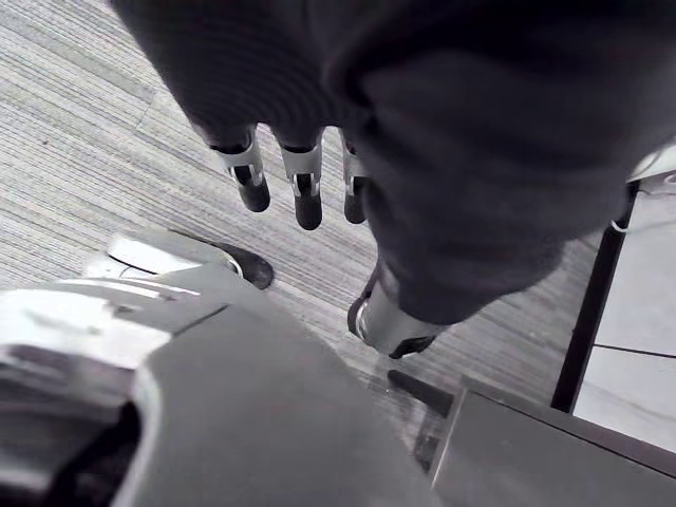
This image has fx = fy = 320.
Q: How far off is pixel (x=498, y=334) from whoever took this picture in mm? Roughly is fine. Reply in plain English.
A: Around 717 mm.
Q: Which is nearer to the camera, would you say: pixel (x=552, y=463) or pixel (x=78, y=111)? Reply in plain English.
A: The nearer one is pixel (x=552, y=463).
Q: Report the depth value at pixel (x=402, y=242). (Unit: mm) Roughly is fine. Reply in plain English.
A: 78 mm from the camera.
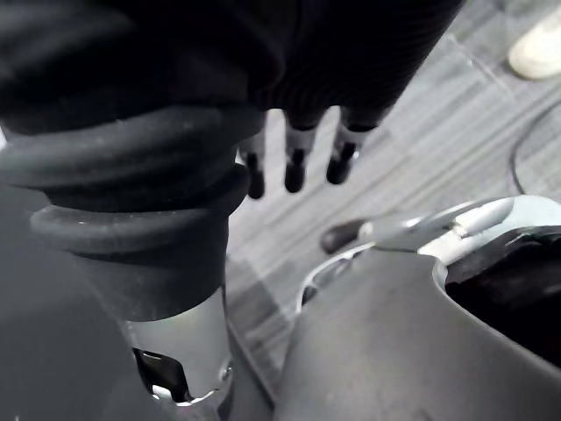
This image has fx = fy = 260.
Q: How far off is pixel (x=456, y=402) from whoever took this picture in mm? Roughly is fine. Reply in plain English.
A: Around 95 mm.
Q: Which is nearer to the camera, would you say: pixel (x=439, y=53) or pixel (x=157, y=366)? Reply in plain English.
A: The nearer one is pixel (x=157, y=366).
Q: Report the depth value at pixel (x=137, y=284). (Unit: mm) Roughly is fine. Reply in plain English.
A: 70 mm from the camera.
